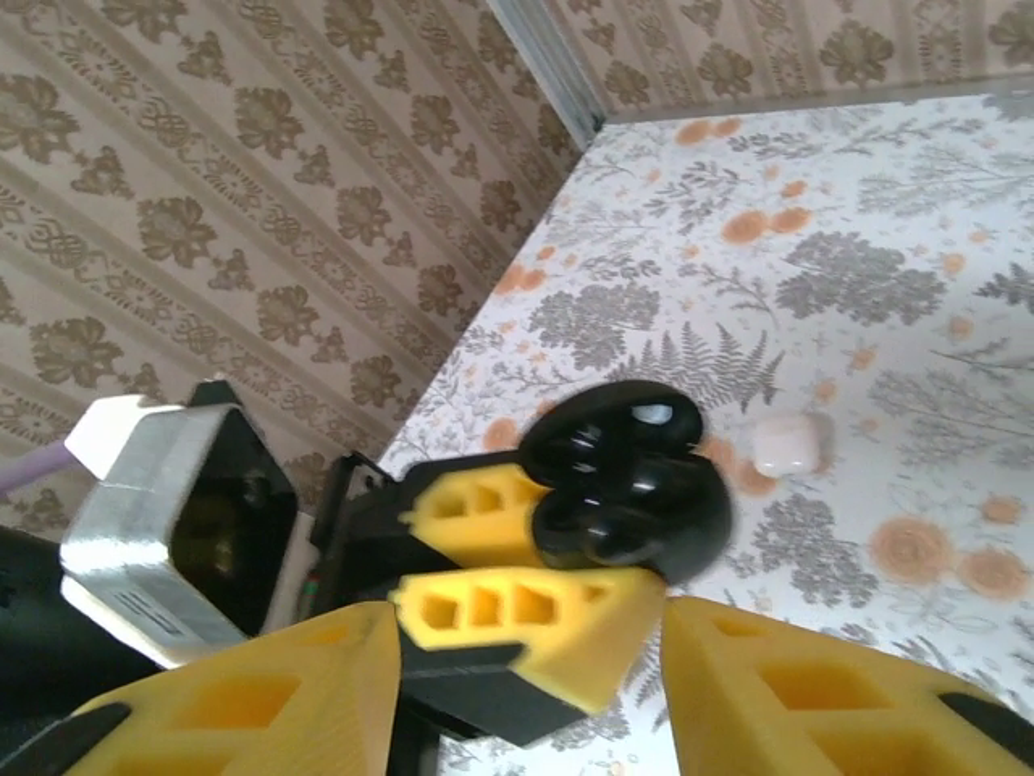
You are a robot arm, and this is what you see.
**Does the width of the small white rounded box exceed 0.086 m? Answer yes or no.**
no

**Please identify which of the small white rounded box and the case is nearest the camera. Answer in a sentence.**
Looking at the small white rounded box and the case, the camera sits closer to the case.

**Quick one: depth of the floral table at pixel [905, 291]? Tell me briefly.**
The floral table sits 0.467 m from the camera.

